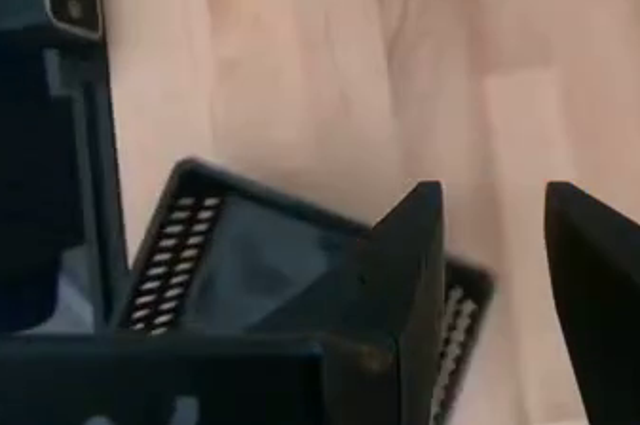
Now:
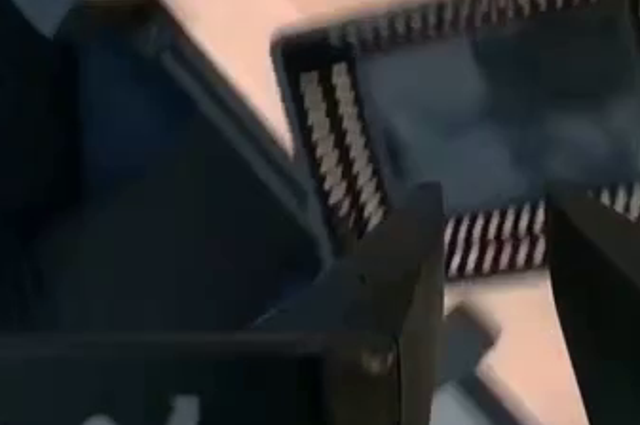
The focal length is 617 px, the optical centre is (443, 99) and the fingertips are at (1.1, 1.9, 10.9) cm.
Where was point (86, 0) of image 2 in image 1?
[54, 25]
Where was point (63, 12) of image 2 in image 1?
[28, 22]
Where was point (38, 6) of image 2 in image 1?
[10, 4]
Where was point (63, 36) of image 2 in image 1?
[10, 35]
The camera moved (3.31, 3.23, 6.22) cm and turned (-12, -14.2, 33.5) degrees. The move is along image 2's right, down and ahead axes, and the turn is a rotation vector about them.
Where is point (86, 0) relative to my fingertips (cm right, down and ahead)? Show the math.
In image 1: (54, 25)
Lens distortion: small
Corrected for the turn = (54, 25) rotated by (12, 14.2, -33.5) degrees = (219, 79)
Parallax in x = 219 - 86 = 133 px
Pixels from centre = 219 - 443 = -224 px
Depth = (focal length * move right - pixels from centre * move ahead) / parallax = (617 * 3.31 - (-224) * 6.22) / 133 = (2042.27 - (-1393.28)) / 133 = 3435.55 / 133 = 25.8 cm
Right of the camera ~ -15.1 cm
Down from the camera ~ -4.1 cm
Offset = (right, down, depth) - fingertips = (-15.1, -4.1, 25.8) - (1.1, 1.9, 10.9) = (-16.2, -6.0, 14.9) cm
Between the fingers? no
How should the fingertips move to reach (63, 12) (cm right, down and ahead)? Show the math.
In image 1: (28, 22)
Lens distortion: small
Corrected for the turn = (28, 22) rotated by (12, 14.2, -33.5) degrees = (201, 89)
Parallax in x = 201 - 63 = 138 px
Pixels from centre = 201 - 443 = -242 px
Depth = (focal length * move right - pixels from centre * move ahead) / parallax = (617 * 3.31 - (-242) * 6.22) / 138 = (2042.27 - (-1505.24)) / 138 = 3547.51 / 138 = 25.7 cm
Right of the camera ~ -16.0 cm
Down from the camera ~ -3.7 cm
Offset = (right, down, depth) - fingertips = (-16.0, -3.7, 25.7) - (1.1, 1.9, 10.9) = (-17.1, -5.6, 14.8) cm
Between the fingers? no
